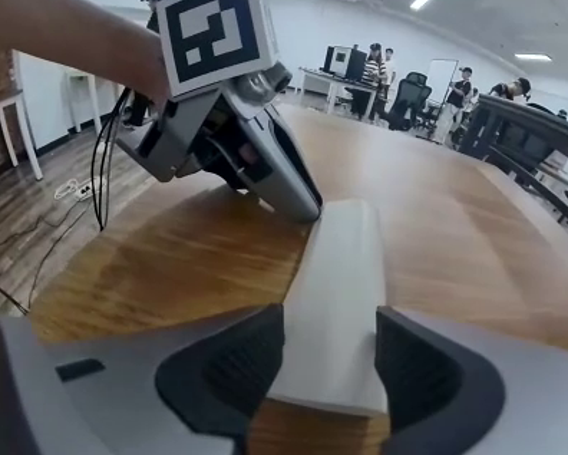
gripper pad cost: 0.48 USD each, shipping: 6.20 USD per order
Which object, the point at [227, 223] or the spot at [340, 270], has more distance to the camera?
=> The point at [227, 223]
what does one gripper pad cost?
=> 0.48 USD
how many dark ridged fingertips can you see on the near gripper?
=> There are two dark ridged fingertips.
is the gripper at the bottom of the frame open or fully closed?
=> partly open, around a whitish object
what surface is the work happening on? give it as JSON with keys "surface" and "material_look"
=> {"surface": "tabletop", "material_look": "brown wood grain"}
How far does the point at [185, 277] sit from the spot at [340, 270]?
=> Approximately 11 cm
